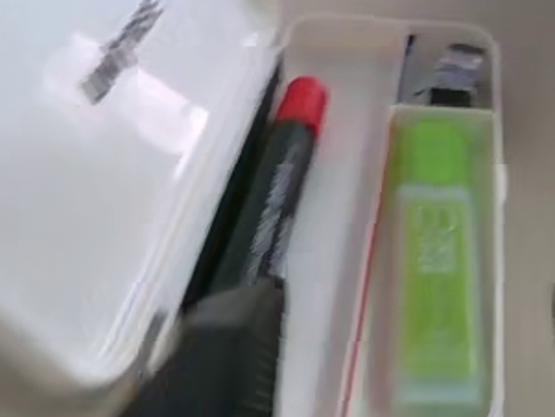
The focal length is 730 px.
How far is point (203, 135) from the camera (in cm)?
21.3
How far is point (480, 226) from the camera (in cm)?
21.9
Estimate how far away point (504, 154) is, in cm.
24.7
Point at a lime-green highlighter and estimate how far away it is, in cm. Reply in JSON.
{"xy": [437, 381], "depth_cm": 17.5}
